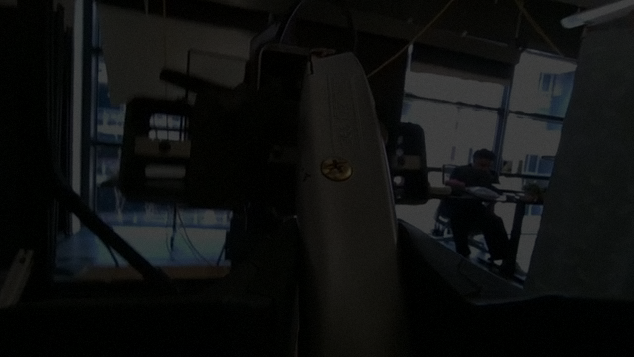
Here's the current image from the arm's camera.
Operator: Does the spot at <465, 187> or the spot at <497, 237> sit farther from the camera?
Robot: spot at <497, 237>
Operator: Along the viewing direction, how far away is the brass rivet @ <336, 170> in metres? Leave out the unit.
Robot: 0.10
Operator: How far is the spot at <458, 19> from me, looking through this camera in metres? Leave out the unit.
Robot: 3.43
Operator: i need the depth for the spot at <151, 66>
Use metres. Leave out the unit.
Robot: 2.88
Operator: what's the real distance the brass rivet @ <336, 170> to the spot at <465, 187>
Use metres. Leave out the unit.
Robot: 2.65
